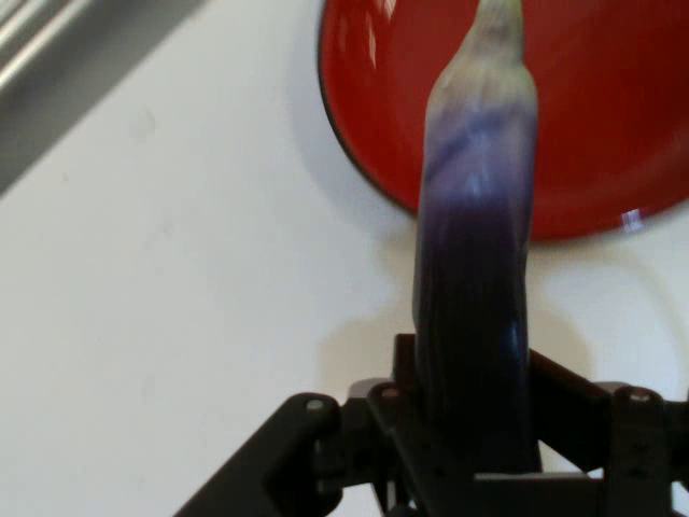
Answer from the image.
Q1. Check whether the point at (482, 428) lies at a greater depth than the point at (403, 36).
A1. no

Q2. i need the depth for the point at (359, 249)
Report lengths in inches.
A2. 14.9 inches

Q3. What's the depth of the point at (454, 394) in this frame (inches)?
A3. 5.8 inches

